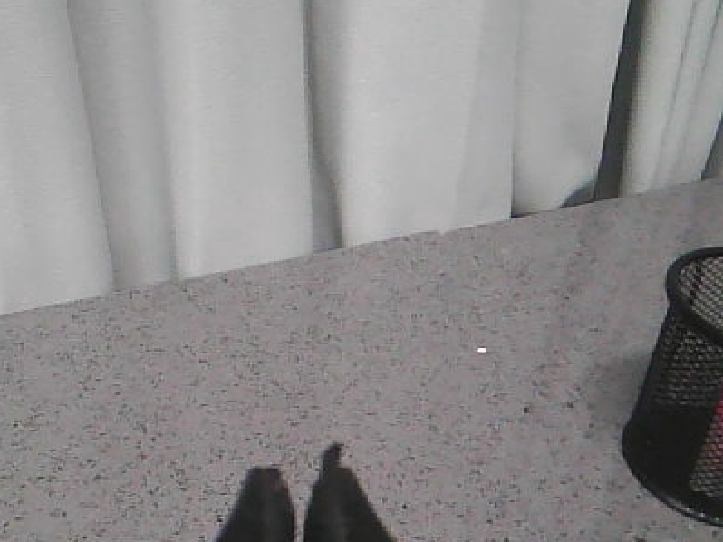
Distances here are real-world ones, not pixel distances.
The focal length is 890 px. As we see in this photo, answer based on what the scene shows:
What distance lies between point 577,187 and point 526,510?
0.35 meters

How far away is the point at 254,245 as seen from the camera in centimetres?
56.5

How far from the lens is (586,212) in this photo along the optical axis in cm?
65.5

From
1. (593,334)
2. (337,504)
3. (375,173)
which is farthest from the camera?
(375,173)

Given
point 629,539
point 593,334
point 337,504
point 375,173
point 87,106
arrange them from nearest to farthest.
point 337,504 → point 629,539 → point 87,106 → point 593,334 → point 375,173

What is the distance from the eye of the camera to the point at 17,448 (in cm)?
41.6

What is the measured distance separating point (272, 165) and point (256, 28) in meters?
0.09

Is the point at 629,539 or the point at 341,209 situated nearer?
the point at 629,539

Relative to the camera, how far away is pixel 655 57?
25.38 inches

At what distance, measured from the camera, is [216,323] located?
20.12 inches

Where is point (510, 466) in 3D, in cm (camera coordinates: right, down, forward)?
(7.1, 9.4, 43.6)

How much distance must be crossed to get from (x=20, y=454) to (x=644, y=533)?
287 millimetres

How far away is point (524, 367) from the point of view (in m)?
0.50

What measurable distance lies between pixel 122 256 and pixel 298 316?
0.385ft

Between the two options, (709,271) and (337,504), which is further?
(709,271)

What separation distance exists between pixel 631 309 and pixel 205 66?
292 mm

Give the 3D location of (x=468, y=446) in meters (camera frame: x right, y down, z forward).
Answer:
(0.052, 0.087, 0.444)

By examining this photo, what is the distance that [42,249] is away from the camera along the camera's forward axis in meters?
0.49

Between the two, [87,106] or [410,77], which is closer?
[87,106]

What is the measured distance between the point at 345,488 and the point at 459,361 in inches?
15.87

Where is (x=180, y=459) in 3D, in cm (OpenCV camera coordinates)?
(-8.6, 9.0, 42.0)

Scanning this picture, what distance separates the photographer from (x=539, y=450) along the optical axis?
44.7 centimetres

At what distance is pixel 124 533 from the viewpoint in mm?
380
